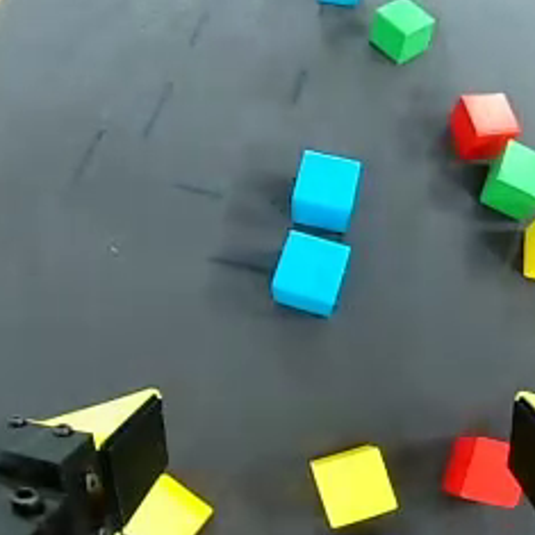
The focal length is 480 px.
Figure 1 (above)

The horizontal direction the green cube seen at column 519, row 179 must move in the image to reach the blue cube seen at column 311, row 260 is left.
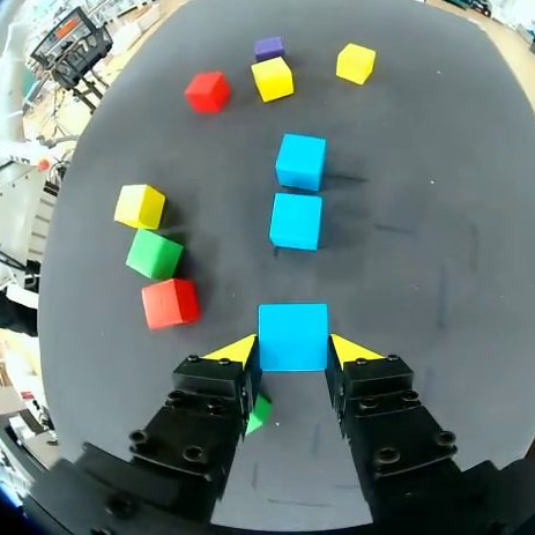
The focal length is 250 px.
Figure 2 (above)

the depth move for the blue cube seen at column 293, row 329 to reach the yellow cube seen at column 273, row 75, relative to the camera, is farther
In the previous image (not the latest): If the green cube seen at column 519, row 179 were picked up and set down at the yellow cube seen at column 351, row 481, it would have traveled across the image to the left.
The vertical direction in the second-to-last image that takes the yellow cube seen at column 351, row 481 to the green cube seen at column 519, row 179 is up.
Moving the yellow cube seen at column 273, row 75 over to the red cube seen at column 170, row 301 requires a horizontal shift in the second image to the left.
